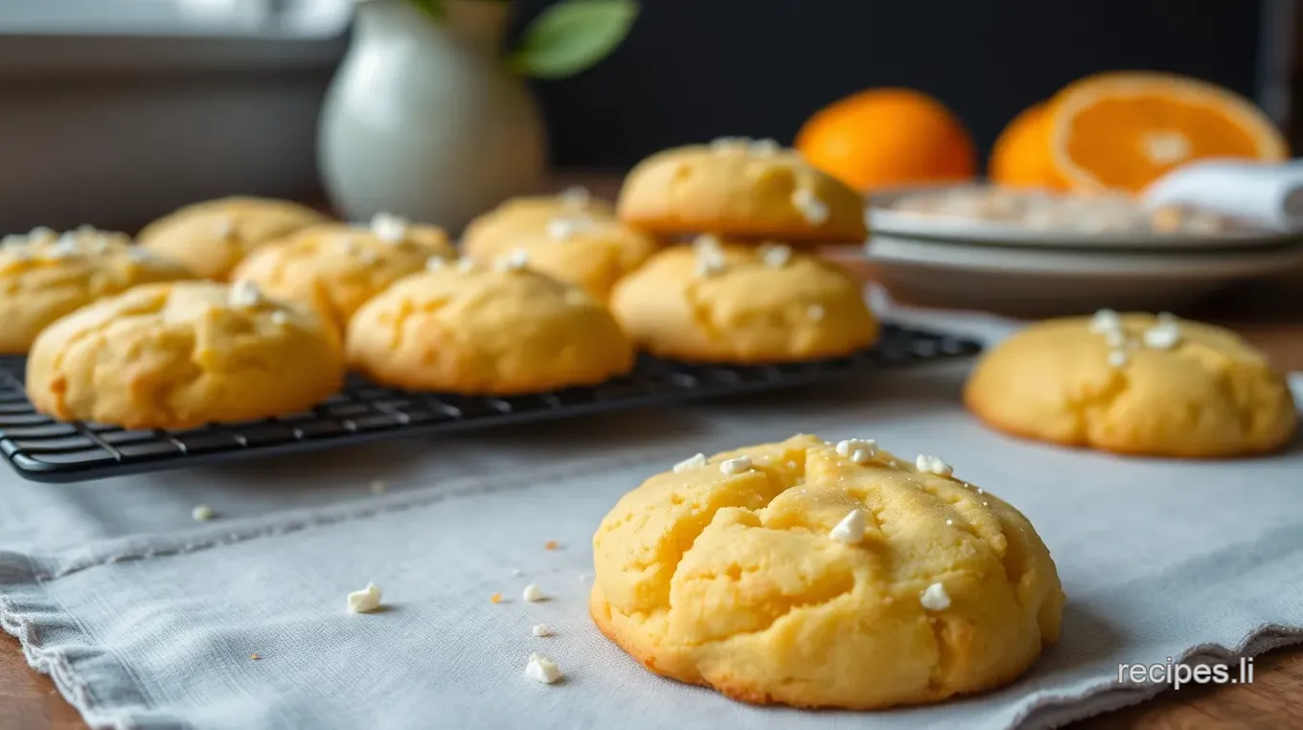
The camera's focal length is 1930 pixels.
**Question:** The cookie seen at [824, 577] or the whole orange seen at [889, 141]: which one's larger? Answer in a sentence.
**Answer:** That's the cookie.

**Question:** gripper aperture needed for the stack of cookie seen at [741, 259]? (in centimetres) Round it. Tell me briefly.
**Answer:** About 7cm, judging by the image.

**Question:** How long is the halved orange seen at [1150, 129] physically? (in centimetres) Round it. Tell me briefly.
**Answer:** Best guess, 7cm.

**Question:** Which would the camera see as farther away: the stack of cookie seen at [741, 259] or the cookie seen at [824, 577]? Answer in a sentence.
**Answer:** The stack of cookie is more distant.

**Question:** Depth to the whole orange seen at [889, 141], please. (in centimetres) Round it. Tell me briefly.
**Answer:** About 69cm from the camera.

